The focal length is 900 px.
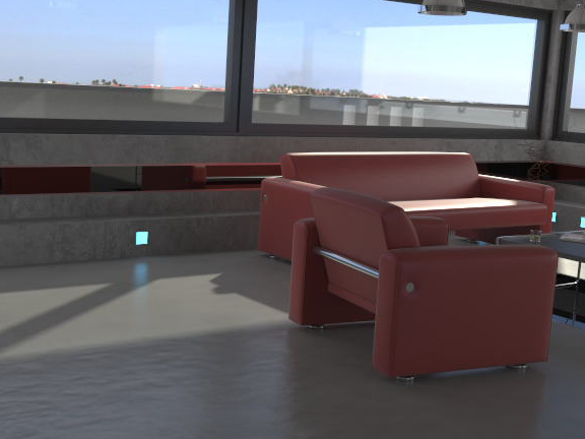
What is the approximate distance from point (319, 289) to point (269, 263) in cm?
201

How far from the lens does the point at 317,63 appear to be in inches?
343

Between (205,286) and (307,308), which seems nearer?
(307,308)

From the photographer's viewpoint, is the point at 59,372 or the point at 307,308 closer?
the point at 59,372

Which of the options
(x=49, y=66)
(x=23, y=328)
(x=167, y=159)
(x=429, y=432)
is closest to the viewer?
(x=429, y=432)

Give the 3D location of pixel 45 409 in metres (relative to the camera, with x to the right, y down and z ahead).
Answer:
(-1.09, 0.83, 3.92)

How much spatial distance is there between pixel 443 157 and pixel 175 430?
5443mm

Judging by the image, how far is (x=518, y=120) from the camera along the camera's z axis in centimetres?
1057

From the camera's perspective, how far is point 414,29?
9394 millimetres

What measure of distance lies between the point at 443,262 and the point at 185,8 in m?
4.19

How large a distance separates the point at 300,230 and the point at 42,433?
216cm

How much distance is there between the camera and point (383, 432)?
3901mm

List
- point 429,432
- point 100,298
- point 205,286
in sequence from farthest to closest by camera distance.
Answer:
point 205,286
point 100,298
point 429,432

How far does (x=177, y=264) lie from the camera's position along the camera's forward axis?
7112 millimetres

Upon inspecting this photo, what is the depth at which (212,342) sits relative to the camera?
506cm

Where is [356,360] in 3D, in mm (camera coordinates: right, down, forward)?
(350, 766, 4908)

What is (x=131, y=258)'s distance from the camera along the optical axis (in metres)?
7.24

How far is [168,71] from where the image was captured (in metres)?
7.78

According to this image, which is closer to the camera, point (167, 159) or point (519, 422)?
point (519, 422)

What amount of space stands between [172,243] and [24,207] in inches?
48.7

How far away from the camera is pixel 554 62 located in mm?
10549

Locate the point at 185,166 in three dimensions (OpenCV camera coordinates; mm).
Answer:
(-938, -466, 7852)

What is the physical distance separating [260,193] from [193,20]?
168 centimetres
